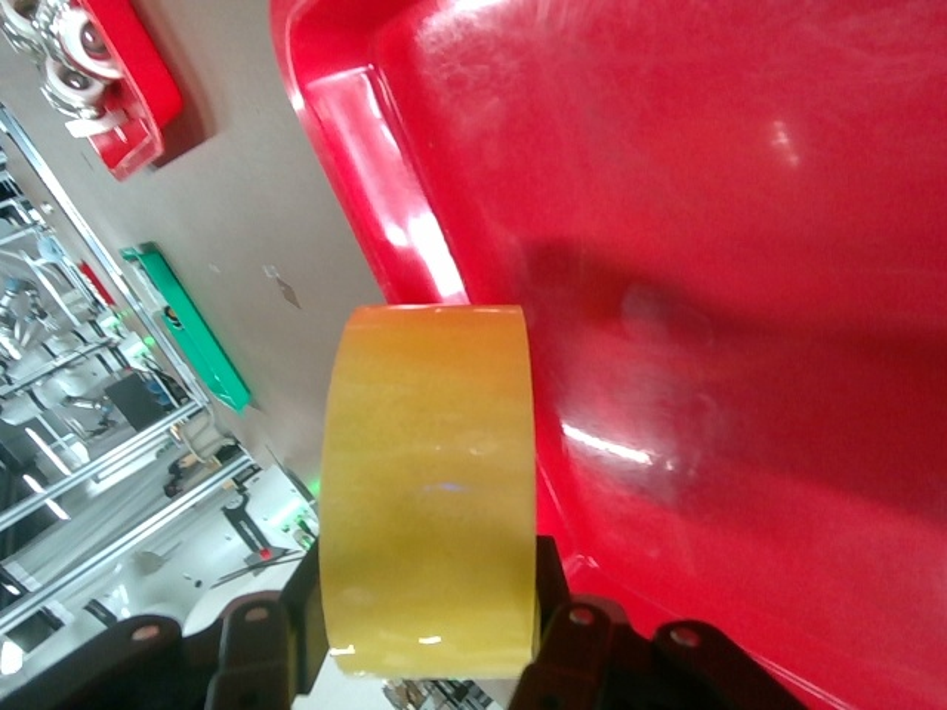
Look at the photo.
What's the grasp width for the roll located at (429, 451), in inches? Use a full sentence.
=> The real-world width of the roll located at (429, 451) is close to 1.8 inches.
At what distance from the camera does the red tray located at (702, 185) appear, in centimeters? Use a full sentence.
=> The red tray located at (702, 185) sits 14.8 centimeters from the camera.
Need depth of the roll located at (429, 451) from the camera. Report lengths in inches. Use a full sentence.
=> The depth of the roll located at (429, 451) is 4.9 inches.
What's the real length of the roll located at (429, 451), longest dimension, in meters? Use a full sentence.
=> The maximum extent of the roll located at (429, 451) is roughly 0.090 meters.
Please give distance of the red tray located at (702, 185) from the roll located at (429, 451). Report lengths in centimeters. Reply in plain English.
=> Straight-line distance, the red tray located at (702, 185) to the roll located at (429, 451): 9.7 centimeters.
